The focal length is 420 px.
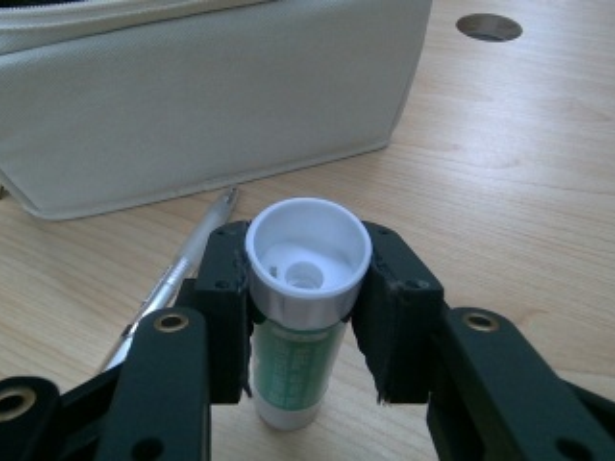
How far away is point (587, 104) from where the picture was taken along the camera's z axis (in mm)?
283

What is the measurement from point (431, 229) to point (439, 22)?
0.756 feet

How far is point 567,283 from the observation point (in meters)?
0.197

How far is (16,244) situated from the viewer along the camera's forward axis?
19.9cm

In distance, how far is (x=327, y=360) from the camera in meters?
0.100

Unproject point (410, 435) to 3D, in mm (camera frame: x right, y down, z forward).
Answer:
(36, 73, 153)

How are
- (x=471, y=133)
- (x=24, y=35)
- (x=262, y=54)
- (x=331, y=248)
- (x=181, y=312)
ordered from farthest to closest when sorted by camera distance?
(x=471, y=133) > (x=262, y=54) > (x=24, y=35) > (x=331, y=248) > (x=181, y=312)

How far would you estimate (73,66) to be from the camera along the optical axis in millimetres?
144

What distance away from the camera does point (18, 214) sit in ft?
0.695

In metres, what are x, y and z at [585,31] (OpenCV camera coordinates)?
(0.215, -0.155, 0.346)

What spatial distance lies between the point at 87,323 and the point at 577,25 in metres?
0.411

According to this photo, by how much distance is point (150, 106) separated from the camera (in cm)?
17.0

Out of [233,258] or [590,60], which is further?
[590,60]

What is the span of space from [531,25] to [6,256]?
406 mm

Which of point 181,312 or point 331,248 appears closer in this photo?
point 181,312

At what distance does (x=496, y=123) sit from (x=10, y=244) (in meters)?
0.286

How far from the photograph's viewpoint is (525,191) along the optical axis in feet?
0.762

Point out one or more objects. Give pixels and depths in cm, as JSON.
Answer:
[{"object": "small upright tube", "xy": [302, 325], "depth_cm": 8.5}]
